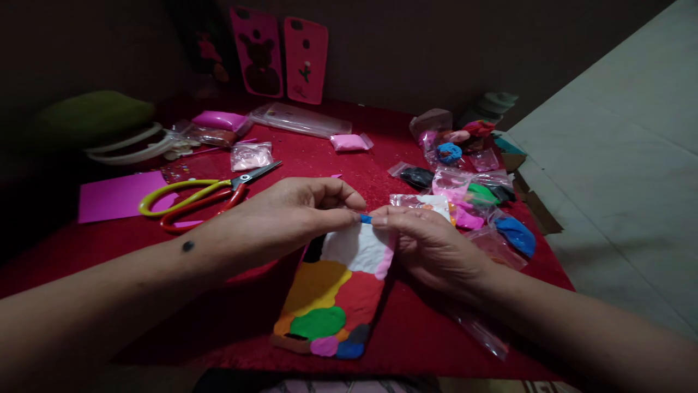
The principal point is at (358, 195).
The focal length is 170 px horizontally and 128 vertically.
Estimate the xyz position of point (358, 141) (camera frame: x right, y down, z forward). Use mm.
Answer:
(0, -129, 310)

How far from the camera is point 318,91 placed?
0.380m

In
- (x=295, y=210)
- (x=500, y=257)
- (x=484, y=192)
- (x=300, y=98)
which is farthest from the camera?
(x=300, y=98)

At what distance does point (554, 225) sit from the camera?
112.2 cm

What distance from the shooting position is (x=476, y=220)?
24.0cm

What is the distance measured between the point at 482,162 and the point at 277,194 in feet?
1.358

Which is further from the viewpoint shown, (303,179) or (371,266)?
(371,266)

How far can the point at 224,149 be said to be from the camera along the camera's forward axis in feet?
0.865

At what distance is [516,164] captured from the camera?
1.329 metres

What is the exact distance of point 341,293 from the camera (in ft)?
0.474

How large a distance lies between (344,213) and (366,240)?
49 millimetres

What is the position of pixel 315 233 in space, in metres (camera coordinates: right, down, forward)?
(-0.025, 0.030, 0.103)

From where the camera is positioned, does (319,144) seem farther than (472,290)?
Yes

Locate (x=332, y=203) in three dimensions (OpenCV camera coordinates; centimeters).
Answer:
(-2.4, 0.9, 16.1)

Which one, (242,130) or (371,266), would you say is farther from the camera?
(242,130)

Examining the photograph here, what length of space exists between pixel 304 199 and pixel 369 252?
3.34 inches

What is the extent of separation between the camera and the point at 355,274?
0.148m

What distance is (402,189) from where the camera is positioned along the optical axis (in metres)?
0.275

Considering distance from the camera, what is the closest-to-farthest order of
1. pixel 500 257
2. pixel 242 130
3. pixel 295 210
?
pixel 295 210
pixel 500 257
pixel 242 130

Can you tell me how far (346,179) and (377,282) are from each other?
0.186 meters

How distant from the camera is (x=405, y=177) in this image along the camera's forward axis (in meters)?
0.281

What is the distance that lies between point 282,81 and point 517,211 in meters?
0.562

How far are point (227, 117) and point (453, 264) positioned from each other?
0.397 m
